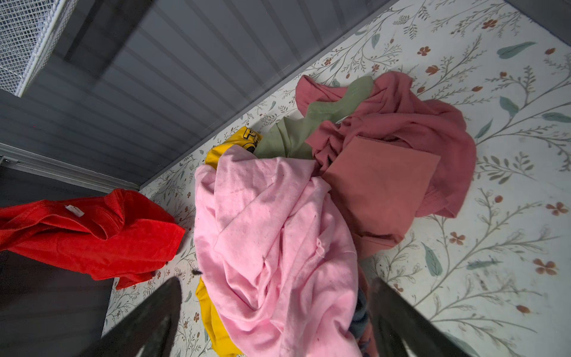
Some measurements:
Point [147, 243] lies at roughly 45 centimeters from the camera.
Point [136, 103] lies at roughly 54 centimeters from the camera.
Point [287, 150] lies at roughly 36 centimeters from the camera.
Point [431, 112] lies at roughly 27 centimeters from the camera.
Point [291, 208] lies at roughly 25 centimeters from the camera.
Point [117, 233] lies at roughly 40 centimeters from the camera.
